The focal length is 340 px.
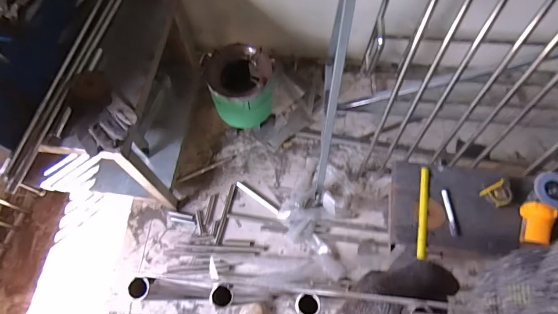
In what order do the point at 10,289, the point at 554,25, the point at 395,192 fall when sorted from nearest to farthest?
the point at 554,25 < the point at 395,192 < the point at 10,289

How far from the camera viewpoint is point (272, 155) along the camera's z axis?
1.448 metres

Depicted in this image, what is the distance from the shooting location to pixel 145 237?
1311 millimetres

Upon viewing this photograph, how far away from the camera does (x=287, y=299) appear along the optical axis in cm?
122.0

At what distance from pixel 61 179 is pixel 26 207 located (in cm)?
25.5

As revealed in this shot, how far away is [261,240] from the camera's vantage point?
51.43 inches

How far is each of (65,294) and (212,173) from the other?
681 mm

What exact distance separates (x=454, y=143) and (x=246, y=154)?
33.49 inches

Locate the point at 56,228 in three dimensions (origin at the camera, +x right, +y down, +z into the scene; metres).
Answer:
(-0.863, 0.276, 1.336)

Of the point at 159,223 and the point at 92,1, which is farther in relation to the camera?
the point at 159,223

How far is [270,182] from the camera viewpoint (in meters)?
1.399

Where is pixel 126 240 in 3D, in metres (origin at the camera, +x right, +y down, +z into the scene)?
(-0.575, 0.313, 1.296)

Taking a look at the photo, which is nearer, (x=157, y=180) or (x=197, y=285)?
(x=157, y=180)

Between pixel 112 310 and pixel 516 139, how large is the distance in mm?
1671

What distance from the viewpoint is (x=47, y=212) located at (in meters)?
1.333

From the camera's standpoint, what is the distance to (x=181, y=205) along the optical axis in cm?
135.6

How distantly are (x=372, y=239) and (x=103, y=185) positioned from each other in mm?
1020

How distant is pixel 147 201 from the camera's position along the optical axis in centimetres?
135.0

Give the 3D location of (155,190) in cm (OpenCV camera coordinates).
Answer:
(-40.6, 10.9, 113.4)

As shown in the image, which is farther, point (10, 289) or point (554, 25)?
point (10, 289)

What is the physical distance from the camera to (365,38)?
4.827ft

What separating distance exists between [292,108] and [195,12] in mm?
567

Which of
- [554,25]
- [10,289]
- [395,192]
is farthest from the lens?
[10,289]
